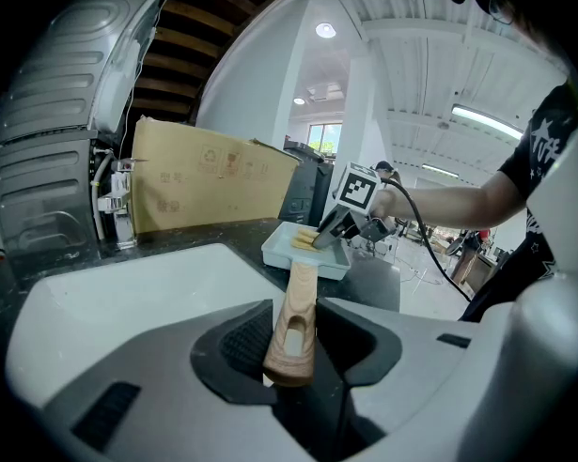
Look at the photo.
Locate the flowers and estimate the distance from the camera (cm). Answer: not found
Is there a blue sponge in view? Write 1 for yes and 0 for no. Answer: 0
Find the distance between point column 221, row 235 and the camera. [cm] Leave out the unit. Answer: 35.5
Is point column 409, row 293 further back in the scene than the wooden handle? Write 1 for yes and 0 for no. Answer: 1
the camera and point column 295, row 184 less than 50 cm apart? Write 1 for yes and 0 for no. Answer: 0
